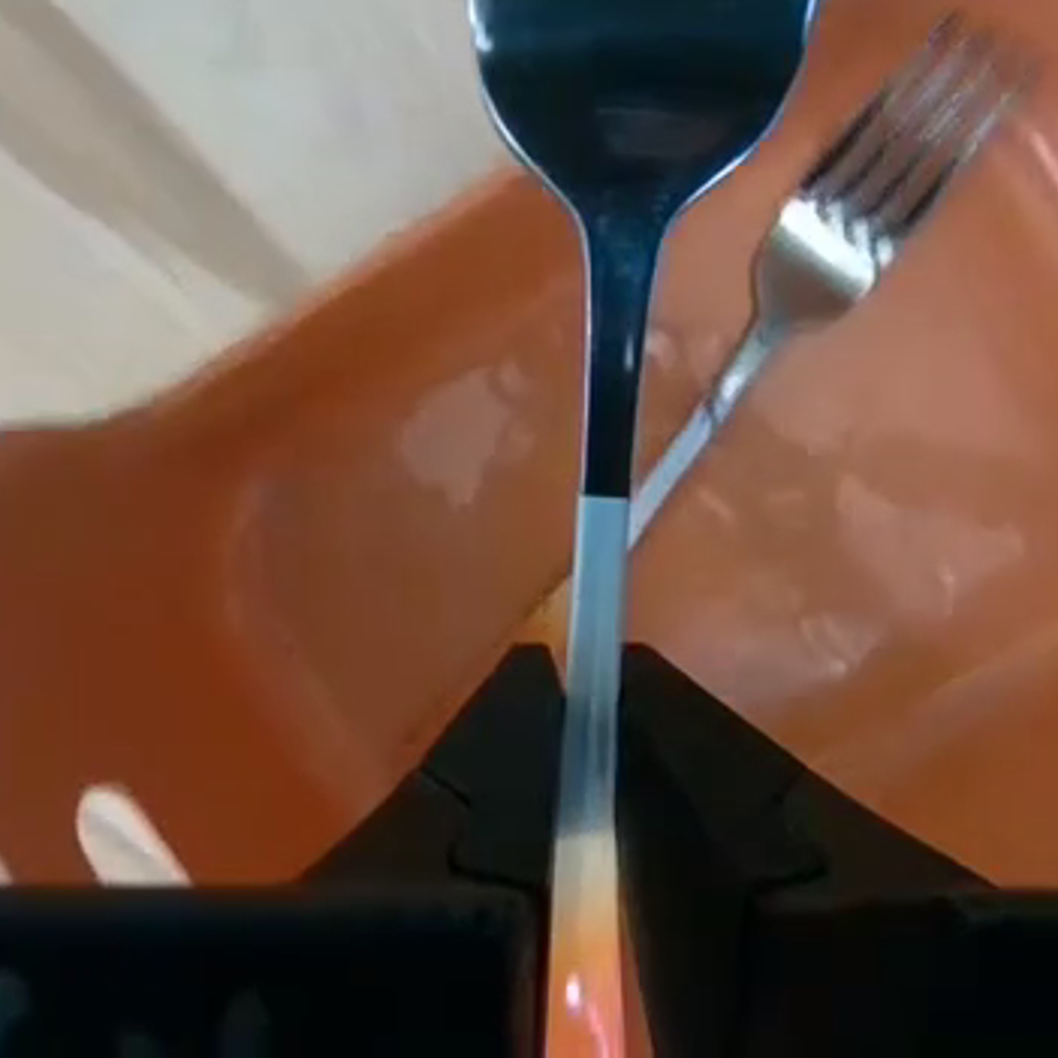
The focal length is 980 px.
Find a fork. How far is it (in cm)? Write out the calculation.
Location: (872, 188)
Edges: (762, 251), (843, 313)
Size in the image = sqrt((843 - 762)^2 + (313 - 251)^2) = 102 px
Actual size ≈ 1.9 cm
Depth = focal length * actual size / size in the image = 980 * 1.9 / 102 = 18.3 cm
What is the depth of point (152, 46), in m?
0.189
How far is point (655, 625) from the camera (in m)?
0.190
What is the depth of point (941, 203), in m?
0.177
